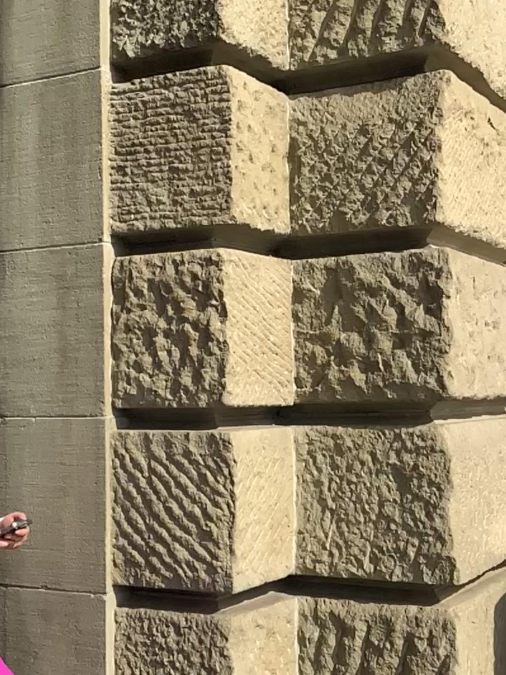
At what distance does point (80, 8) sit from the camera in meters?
3.18

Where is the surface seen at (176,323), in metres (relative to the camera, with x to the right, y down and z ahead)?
(-0.22, -0.04, 3.01)

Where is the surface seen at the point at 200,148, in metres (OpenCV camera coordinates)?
(-0.15, -0.53, 3.02)

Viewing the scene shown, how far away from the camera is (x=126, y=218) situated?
3.09m

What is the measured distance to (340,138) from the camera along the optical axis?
10.4ft

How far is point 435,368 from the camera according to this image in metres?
2.99

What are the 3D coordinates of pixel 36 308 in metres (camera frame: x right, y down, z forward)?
(-0.65, -0.09, 3.24)

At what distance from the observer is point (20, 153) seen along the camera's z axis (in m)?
3.29

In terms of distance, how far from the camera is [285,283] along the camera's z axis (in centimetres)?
307

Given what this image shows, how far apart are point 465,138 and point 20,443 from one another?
63.4 inches

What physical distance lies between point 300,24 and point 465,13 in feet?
1.64

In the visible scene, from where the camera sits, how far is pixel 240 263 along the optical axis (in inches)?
116

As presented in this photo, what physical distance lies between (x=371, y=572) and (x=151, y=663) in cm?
67

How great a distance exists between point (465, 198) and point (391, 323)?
1.38 feet

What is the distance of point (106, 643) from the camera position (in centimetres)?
302

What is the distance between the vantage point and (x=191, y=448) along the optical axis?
297 cm
